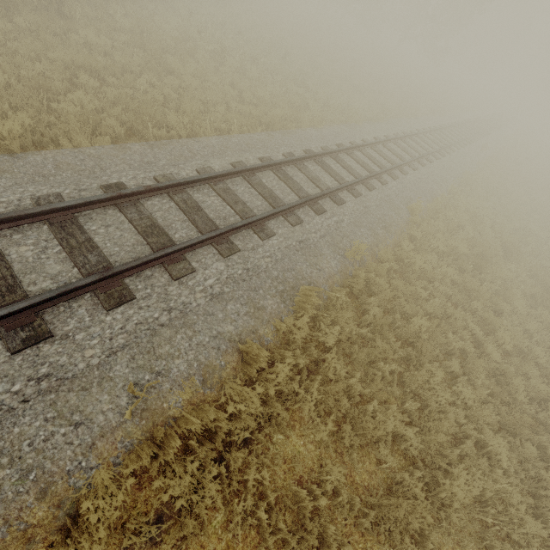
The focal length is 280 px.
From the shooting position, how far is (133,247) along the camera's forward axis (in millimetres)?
4766

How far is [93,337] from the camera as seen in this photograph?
3740 millimetres

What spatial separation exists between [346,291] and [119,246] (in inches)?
201

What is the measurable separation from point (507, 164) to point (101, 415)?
1184 inches

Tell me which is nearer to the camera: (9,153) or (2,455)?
(2,455)

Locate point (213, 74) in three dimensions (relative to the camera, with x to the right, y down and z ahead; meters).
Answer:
(-2.47, -8.07, 11.06)

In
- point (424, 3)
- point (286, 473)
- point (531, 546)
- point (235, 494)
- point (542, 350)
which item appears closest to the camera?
point (235, 494)

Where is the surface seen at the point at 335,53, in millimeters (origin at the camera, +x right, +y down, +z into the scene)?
(5126, -18722, 23266)

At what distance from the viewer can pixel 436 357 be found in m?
6.72

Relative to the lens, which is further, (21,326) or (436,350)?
(436,350)

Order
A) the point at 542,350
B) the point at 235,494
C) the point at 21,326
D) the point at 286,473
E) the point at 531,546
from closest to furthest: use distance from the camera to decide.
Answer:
the point at 21,326
the point at 235,494
the point at 286,473
the point at 531,546
the point at 542,350

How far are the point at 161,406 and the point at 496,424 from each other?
6814 mm

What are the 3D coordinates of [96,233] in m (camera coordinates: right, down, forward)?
(-3.02, -0.71, 4.66)

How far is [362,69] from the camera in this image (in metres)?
23.5

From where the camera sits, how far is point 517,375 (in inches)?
279

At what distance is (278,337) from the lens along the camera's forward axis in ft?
17.4

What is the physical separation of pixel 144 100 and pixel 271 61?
33.5 ft

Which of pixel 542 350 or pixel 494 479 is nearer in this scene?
pixel 494 479

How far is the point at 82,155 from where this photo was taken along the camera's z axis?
5809 mm

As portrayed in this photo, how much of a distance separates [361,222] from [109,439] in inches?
304

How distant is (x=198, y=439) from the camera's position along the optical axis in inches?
158

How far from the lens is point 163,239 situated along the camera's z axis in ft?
16.5
